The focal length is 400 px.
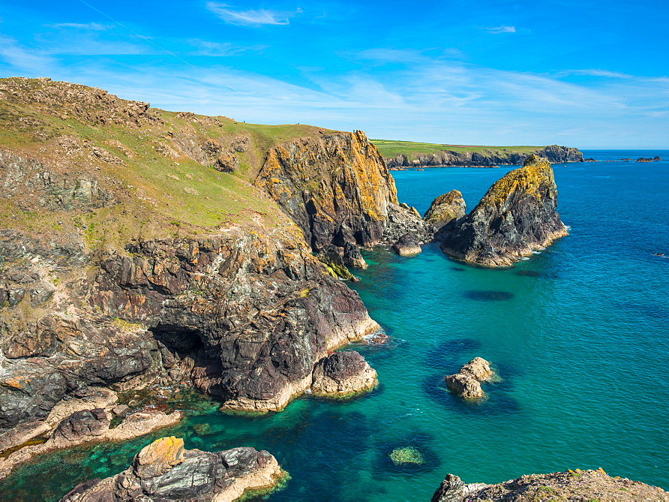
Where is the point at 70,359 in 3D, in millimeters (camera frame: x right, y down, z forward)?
(-26232, 10798, 39824)

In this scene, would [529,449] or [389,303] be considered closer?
[529,449]

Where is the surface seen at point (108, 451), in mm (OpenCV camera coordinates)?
(-19565, 17330, 34717)

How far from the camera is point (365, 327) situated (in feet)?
188

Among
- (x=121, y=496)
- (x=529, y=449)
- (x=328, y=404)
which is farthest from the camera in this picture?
(x=328, y=404)

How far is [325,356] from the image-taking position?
160 feet

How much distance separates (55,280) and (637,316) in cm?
7750

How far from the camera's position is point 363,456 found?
114 feet

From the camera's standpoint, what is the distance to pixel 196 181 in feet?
210

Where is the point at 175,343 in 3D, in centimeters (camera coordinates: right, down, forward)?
(-1864, 1084, 4712)

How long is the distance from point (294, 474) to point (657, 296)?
67.5 m

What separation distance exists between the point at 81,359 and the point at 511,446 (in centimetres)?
4185

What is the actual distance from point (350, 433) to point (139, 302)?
2699cm

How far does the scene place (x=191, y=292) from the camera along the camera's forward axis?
46527 millimetres

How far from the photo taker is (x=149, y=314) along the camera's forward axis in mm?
45128

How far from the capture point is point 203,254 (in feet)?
157

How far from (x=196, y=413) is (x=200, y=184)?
119 feet

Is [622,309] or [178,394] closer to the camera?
[178,394]

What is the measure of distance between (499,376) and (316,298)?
24.1 meters

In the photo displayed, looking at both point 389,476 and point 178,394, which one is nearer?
point 389,476

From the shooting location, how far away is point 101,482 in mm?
29259

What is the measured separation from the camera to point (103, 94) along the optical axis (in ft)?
227

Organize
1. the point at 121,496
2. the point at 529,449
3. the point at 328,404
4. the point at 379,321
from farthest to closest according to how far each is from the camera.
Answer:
1. the point at 379,321
2. the point at 328,404
3. the point at 529,449
4. the point at 121,496
